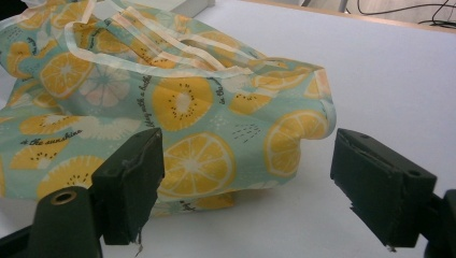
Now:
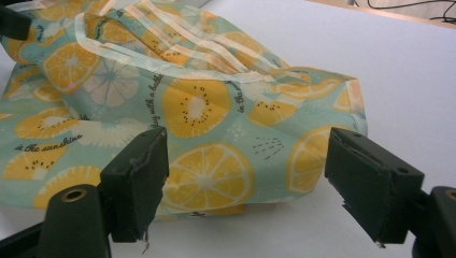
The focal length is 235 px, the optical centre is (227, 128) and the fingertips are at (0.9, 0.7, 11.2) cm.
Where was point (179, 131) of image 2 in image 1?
[169, 125]
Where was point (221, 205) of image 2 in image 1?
[207, 190]
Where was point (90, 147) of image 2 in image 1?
[90, 140]
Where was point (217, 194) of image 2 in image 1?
[203, 177]
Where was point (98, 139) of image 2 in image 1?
[96, 133]
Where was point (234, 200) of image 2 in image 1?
[220, 183]
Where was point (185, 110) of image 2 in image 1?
[173, 106]
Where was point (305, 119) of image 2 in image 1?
[279, 106]
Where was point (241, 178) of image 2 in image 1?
[223, 161]
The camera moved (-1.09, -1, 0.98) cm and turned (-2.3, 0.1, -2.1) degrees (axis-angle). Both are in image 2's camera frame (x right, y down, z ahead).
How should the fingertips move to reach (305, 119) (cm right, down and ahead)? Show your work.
Same point in image 1: (279, 106)
Lens distortion: small
With the camera's turn undone = (279, 106) rotated by (2.3, -0.1, 2.1) degrees = (280, 98)
Shift in x = 280 − 305 = -25 px
Pixels from centre = 280 − 227 = 53 px
Depth = (focal length × move right − pixels from centre × move ahead) / shift = (235 × (-1.09) − 53 × 0.98) / (-25) = (-256.15 − 51.94) / (-25) = -308.09 / (-25) = 12.3 cm
Right of the camera = (x − centre x) × depth / focal length = (305 − 227) × 12.3 / 235 = 4.1 cm
Down from the camera = (y − centre y) × depth / focal length = (119 − 128) × 12.3 / 235 = -0.5 cm
Offset = (right, down, depth) − fingertips = (4.1, -0.5, 12.3) − (0.9, 0.7, 11.2) = (3.2, -1.2, 1.1) cm
Between the fingers? maybe
